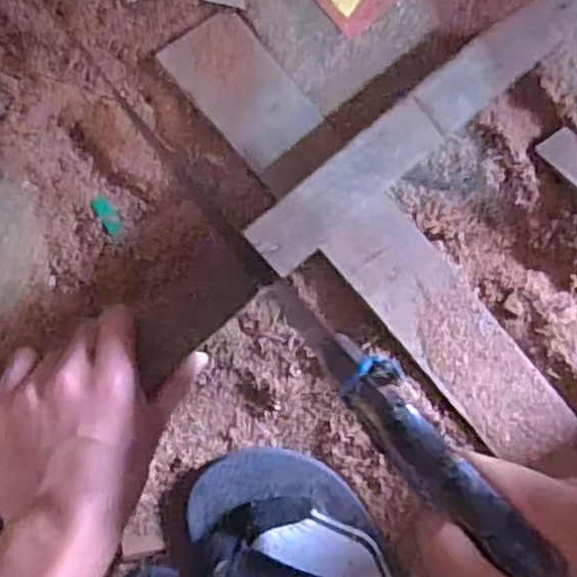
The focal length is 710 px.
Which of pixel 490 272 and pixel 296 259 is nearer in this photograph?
pixel 296 259

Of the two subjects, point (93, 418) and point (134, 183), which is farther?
point (134, 183)

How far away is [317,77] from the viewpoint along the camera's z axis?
489 mm

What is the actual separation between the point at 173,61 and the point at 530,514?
357 millimetres

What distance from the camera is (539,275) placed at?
0.50m

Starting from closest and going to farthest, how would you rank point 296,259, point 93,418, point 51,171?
point 93,418 < point 296,259 < point 51,171

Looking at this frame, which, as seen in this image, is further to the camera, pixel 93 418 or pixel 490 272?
pixel 490 272

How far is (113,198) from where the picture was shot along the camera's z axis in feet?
1.59

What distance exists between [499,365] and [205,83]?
0.28 metres

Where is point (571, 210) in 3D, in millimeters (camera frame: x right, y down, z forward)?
(194, -54, 491)

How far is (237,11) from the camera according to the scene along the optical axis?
1.580 feet

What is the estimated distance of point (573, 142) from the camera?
49.5 cm

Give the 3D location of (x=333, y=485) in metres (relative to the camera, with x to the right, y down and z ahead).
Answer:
(0.029, 0.129, 0.472)

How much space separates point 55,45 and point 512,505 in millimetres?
401

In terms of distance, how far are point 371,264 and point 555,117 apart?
173 mm

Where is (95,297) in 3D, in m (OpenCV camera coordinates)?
(-0.131, 0.006, 0.474)

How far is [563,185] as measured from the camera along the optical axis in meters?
0.49

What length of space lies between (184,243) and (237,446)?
5.62 inches

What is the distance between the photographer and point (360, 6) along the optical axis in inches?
19.40

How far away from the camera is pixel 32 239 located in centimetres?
46.7

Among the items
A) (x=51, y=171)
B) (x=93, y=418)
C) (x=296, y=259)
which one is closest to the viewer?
(x=93, y=418)

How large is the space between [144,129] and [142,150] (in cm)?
1.5

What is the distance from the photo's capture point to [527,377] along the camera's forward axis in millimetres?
484
